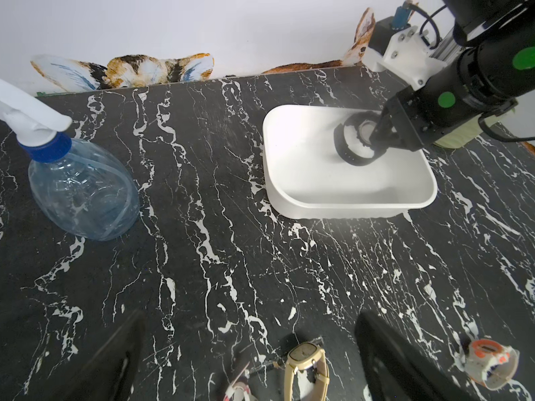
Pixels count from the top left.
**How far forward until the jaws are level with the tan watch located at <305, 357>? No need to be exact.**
Around 7cm forward.

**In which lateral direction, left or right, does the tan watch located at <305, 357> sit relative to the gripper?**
I'd say right.

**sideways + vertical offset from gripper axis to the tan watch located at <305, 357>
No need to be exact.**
It's 6cm right and 16cm down in the gripper's frame.

